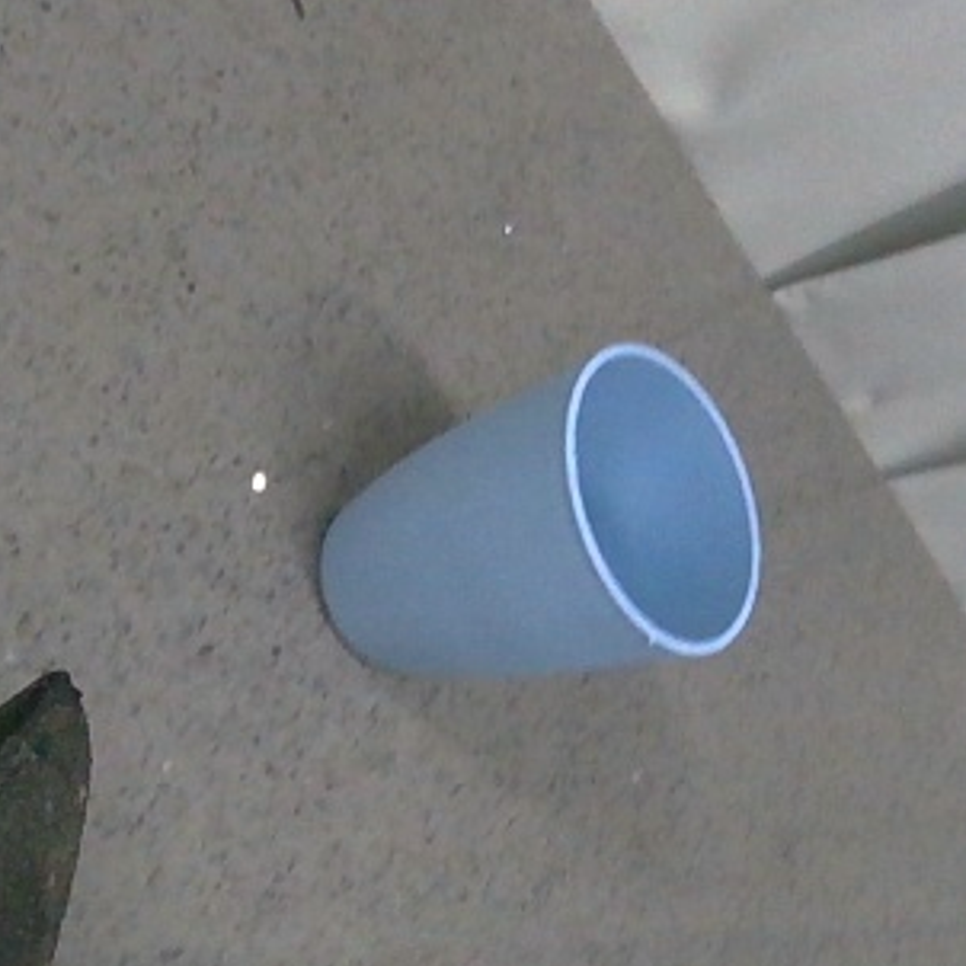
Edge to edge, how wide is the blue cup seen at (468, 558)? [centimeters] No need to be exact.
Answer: 7 centimeters
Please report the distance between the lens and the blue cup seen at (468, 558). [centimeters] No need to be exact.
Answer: 31 centimeters
